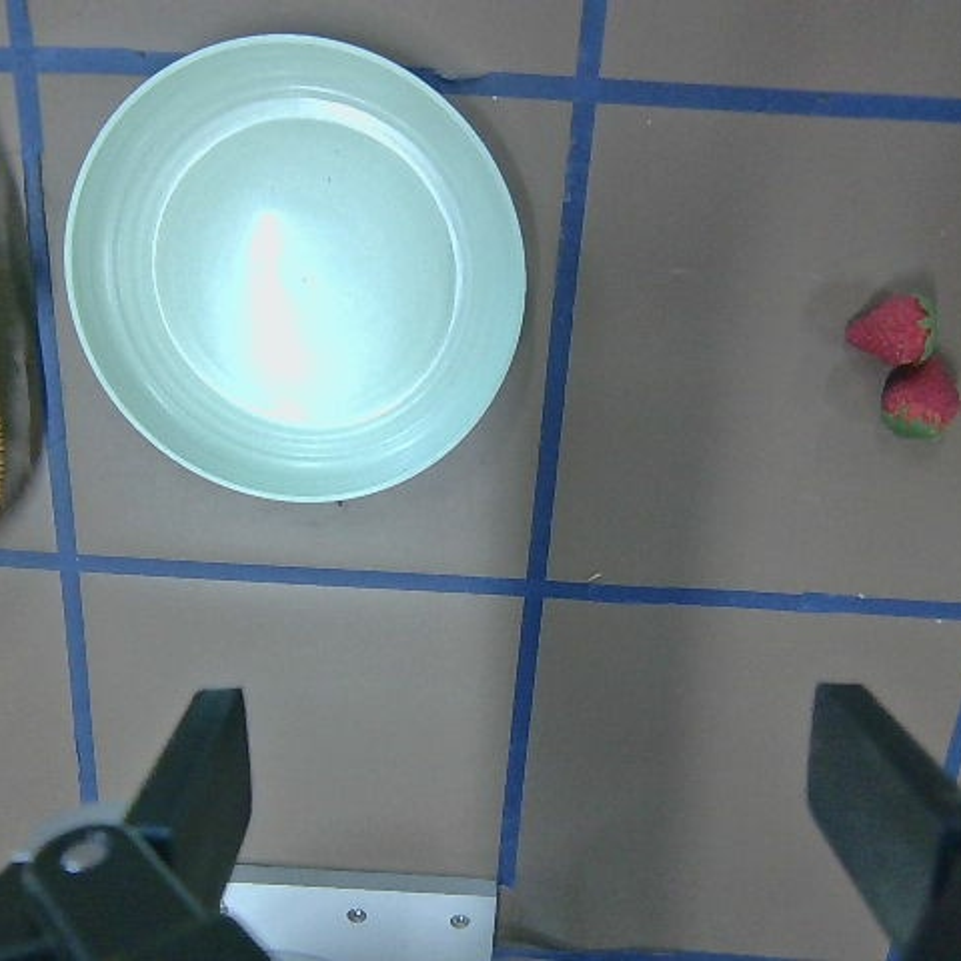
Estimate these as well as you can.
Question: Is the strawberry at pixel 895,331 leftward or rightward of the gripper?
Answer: right

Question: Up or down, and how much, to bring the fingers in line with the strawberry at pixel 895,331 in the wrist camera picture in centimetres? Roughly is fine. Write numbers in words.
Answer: five centimetres up

